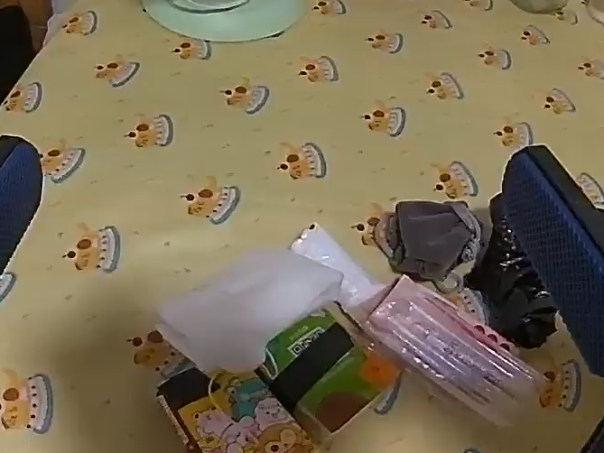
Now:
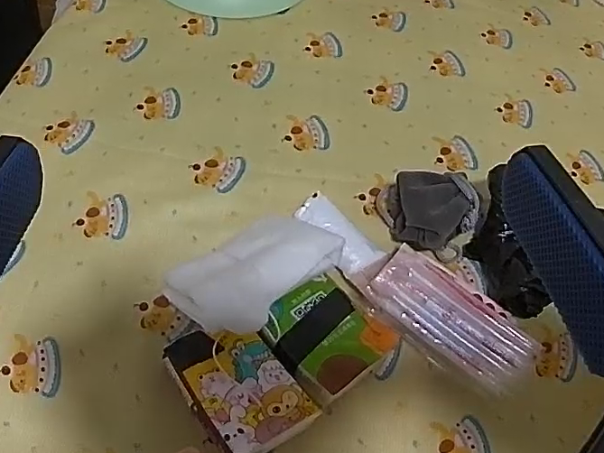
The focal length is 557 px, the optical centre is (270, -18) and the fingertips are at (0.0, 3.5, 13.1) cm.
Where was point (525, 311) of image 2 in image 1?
[527, 342]
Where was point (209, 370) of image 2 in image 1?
[205, 408]
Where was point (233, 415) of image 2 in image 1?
out of view
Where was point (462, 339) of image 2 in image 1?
[463, 372]
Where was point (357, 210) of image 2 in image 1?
[354, 241]
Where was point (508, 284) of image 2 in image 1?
[510, 315]
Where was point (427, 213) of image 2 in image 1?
[427, 244]
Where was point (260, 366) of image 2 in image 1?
[257, 404]
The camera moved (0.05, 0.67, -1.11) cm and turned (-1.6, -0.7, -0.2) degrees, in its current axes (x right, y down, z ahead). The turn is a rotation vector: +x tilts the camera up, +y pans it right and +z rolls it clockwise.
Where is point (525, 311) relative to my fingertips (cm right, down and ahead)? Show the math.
Match in image 1: (527, 342)
Lens distortion: too large to triangulate
Depth by eye ≈ 27.0 cm
Right of the camera ≈ 15.6 cm
Down from the camera ≈ 20.1 cm
From the fingertips = (right, down, depth) - fingertips = (15.6, 20.1, 27.0) - (0.0, 3.5, 13.1) = (15.6, 16.6, 13.9) cm
If I closed now, would that point be between the fingertips? no
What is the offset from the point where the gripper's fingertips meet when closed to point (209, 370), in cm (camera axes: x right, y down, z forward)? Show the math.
Match in image 1: (205, 408)
Lens distortion: too large to triangulate
Depth by eye ≈ 22.6 cm
Right of the camera ≈ -3.0 cm
Down from the camera ≈ 19.2 cm
From the fingertips = (right, down, depth) - fingertips = (-3.0, 19.2, 22.6) - (0.0, 3.5, 13.1) = (-3.0, 15.7, 9.5) cm
If I closed now, would that point be between the fingertips? no
